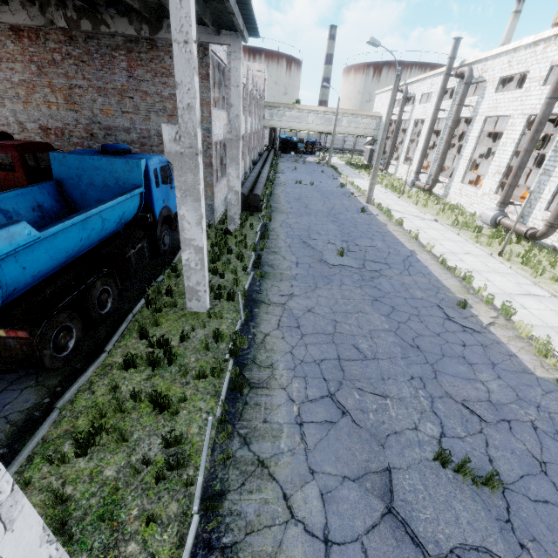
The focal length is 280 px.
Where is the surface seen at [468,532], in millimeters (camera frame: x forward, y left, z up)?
(4098, -2785, -3720)

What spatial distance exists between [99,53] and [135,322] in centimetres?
1174

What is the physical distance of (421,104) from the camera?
107ft

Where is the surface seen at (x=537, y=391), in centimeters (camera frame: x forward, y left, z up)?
(664, -615, -269)

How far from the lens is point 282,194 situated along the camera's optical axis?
2297cm

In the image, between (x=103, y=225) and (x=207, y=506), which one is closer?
(x=207, y=506)

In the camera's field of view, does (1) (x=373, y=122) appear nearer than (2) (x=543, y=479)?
No

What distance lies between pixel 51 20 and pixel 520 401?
63.1 feet

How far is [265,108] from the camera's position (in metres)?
44.9

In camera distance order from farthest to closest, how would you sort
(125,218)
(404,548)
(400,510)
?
(125,218) > (400,510) > (404,548)

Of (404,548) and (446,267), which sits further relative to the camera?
(446,267)

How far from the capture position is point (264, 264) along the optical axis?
11430 millimetres

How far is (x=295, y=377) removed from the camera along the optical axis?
6.45 m

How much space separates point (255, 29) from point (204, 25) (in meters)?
2.21

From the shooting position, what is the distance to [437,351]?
299 inches

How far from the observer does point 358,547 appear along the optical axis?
390 cm

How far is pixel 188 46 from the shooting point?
17.5ft

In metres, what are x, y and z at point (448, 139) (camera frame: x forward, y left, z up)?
(24.95, -15.17, 12.52)

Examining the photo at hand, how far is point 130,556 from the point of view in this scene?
364 cm

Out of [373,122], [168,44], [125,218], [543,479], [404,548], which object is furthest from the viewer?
[373,122]

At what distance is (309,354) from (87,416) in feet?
15.6

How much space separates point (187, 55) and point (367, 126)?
74276mm

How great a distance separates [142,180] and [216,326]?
526 centimetres
